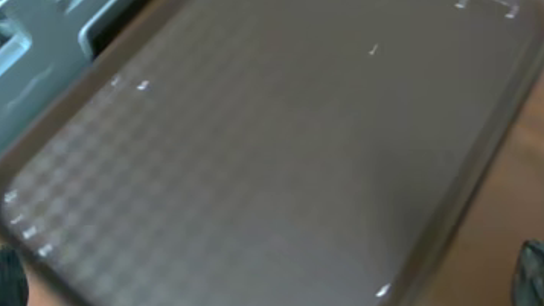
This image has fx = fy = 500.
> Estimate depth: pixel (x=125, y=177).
about 37.0cm
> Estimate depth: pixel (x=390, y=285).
about 32.0cm
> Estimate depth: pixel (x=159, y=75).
about 40.9cm
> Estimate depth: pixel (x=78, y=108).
about 40.1cm
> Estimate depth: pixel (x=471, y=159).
about 35.2cm
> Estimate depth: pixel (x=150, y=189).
about 36.4cm
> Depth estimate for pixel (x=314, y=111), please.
about 38.2cm
